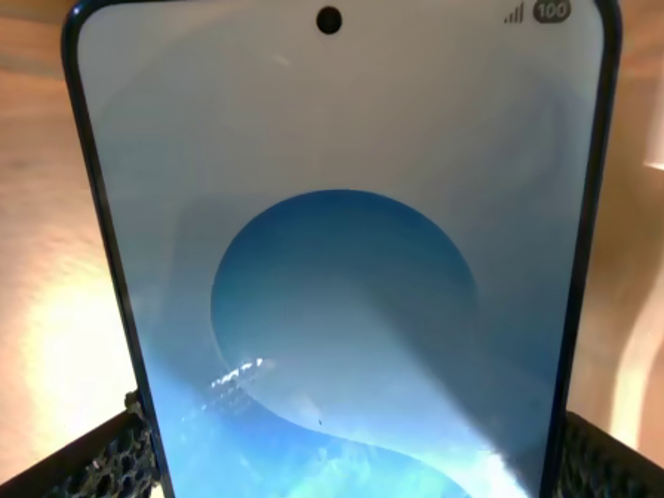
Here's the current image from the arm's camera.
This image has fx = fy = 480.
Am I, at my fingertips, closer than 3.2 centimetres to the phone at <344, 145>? No.
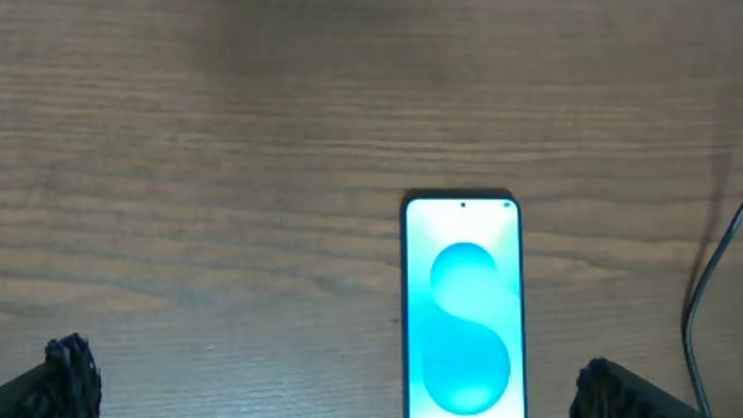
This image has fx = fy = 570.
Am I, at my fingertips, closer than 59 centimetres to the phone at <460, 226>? Yes.
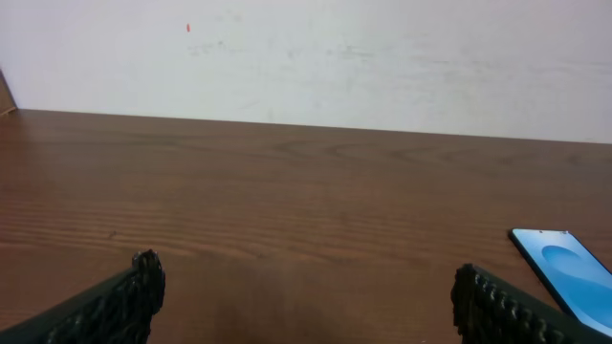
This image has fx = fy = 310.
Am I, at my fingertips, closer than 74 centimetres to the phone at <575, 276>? Yes.
